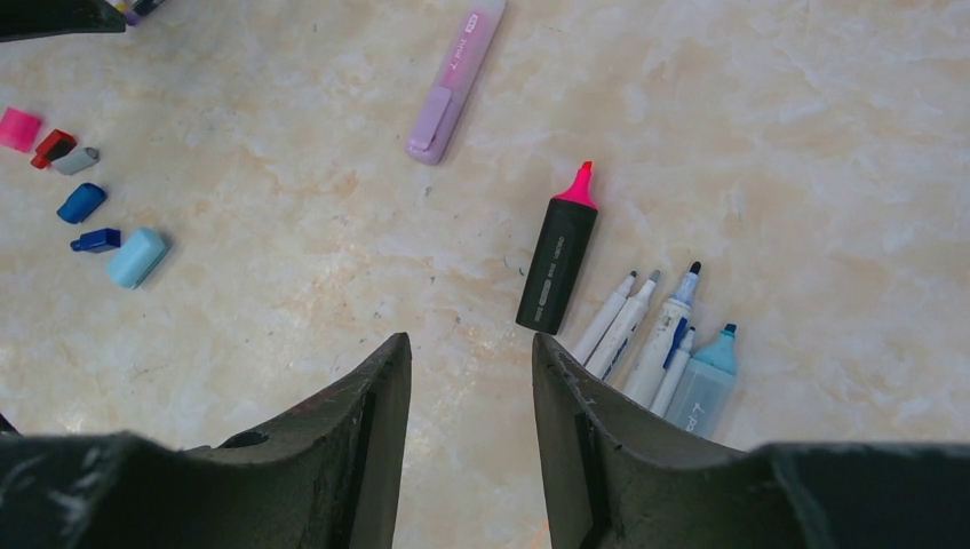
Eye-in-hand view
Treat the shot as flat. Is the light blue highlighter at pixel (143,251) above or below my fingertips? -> above
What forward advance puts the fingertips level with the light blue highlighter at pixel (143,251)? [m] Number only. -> 0.15
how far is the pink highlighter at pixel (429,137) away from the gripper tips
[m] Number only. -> 0.18
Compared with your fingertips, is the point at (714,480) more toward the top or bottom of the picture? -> bottom
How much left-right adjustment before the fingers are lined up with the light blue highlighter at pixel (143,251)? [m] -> 0.23 to the left
